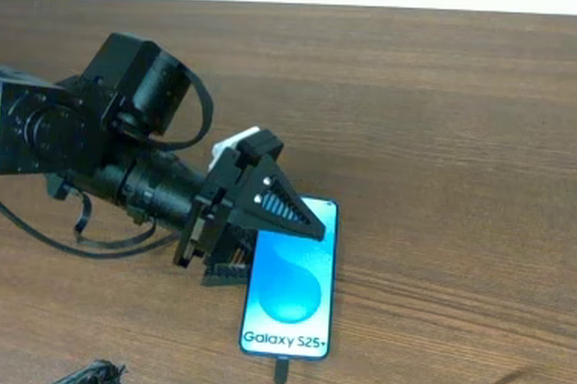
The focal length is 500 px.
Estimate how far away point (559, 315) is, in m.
0.418
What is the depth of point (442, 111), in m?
0.557
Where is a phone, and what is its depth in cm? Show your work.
Location: (269, 335)
Edge pixels: (251, 273), (333, 280)
Apparent size = sqrt((333 - 251)^2 + (280 - 273)^2) = 82 px
Real size ≈ 7.1 cm
Depth = focal length * real size / apparent size = 500 * 7.1 / 82 = 43.3 cm
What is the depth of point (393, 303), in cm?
44.4
